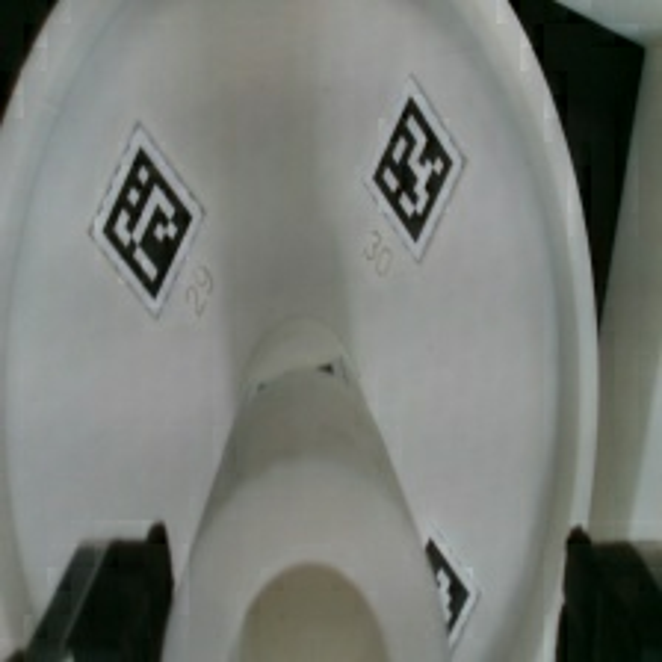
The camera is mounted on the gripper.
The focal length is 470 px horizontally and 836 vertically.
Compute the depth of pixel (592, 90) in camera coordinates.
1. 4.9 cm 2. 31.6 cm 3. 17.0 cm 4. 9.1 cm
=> 3.
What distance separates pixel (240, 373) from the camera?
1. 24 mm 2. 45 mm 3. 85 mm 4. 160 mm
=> 4.
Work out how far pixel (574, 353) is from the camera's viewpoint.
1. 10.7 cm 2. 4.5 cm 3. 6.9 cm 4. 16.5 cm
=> 4.
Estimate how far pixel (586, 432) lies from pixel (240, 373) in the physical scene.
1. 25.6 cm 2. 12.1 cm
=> 2.
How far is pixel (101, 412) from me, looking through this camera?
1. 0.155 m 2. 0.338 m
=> 1.
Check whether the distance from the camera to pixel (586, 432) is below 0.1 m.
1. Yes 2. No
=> 2.
